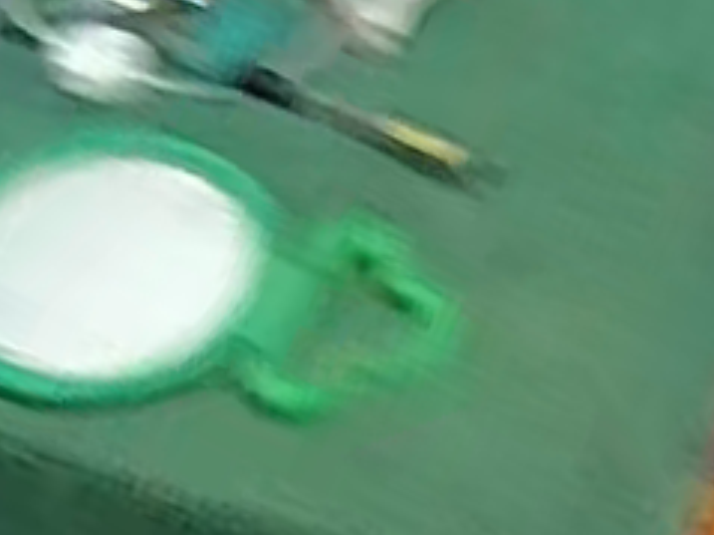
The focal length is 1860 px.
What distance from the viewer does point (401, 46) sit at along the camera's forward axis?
2.336 feet

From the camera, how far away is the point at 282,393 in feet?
1.95

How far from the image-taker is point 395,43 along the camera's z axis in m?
0.71

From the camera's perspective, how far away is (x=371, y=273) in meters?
0.62

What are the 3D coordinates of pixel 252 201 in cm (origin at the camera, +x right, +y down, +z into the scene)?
(-3.6, -2.3, 64.5)

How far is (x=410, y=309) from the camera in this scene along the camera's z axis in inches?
24.04

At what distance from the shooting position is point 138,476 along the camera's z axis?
600 mm

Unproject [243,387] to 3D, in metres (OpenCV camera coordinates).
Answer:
(-0.036, 0.038, 0.597)

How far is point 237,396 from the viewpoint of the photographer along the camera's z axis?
597 millimetres

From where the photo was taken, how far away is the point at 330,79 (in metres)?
0.69

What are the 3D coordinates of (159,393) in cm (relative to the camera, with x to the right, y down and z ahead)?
(-6.3, 4.0, 59.9)

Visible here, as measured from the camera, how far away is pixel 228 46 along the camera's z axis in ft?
2.32
